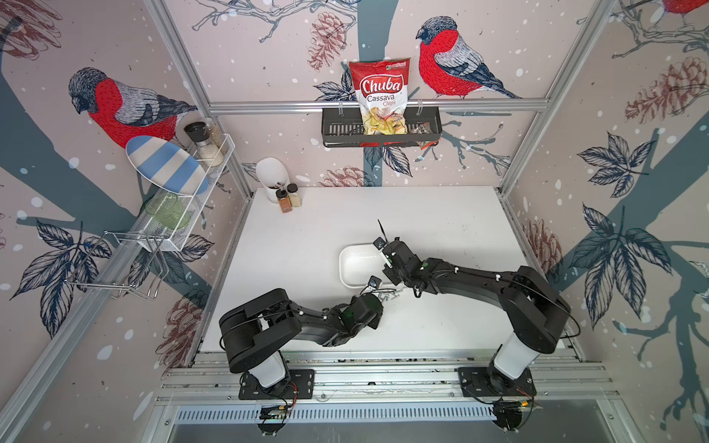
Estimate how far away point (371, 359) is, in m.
0.81
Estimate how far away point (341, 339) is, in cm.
64.5
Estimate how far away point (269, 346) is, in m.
0.44
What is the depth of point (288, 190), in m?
1.11
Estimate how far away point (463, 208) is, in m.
1.18
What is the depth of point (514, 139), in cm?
111.0
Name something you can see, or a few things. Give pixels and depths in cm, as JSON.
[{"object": "brown spice bottle", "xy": [286, 205], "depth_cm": 112.9}, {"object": "white utensil holder cup", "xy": [271, 172], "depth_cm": 112.9}, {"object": "yellow spice bottle", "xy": [293, 194], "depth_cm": 112.1}]
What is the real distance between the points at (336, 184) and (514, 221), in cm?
81.3
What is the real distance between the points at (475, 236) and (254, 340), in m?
0.90
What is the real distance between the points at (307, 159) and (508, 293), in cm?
91.9
